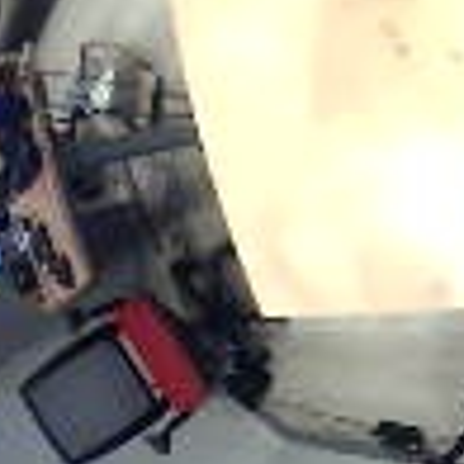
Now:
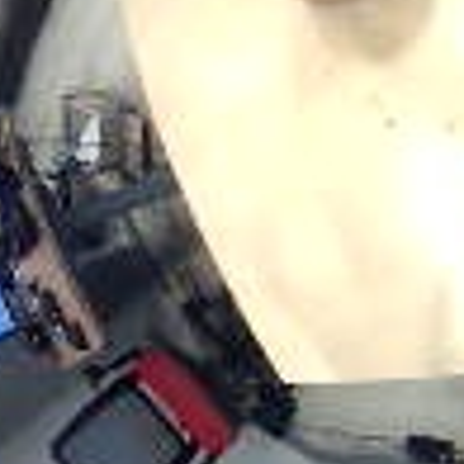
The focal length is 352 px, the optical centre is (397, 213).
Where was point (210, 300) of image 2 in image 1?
[200, 262]
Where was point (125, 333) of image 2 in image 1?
[111, 284]
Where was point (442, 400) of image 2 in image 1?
[415, 388]
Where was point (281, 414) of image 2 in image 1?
[255, 388]
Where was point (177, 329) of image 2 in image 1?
[163, 287]
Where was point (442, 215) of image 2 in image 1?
[438, 141]
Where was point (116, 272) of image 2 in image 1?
[108, 227]
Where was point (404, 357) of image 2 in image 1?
[386, 290]
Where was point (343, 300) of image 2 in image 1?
[334, 226]
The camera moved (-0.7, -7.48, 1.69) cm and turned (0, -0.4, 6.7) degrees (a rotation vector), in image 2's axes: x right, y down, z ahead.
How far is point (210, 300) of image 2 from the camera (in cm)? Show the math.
Same point in image 1: (200, 262)
Lens distortion: too large to triangulate
Depth by eye ≈ 157.1 cm
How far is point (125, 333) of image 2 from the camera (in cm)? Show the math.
Same point in image 1: (111, 284)
Lens distortion: too large to triangulate
Depth by eye ≈ 162.1 cm
